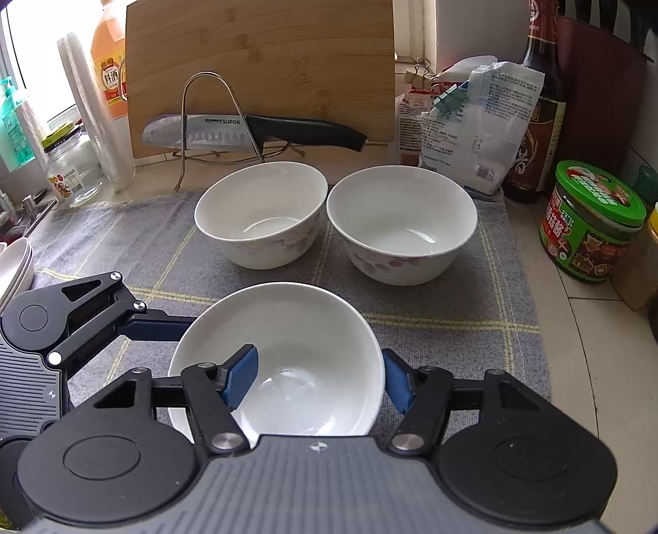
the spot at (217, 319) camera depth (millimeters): 156
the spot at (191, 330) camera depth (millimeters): 151
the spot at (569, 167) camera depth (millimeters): 201
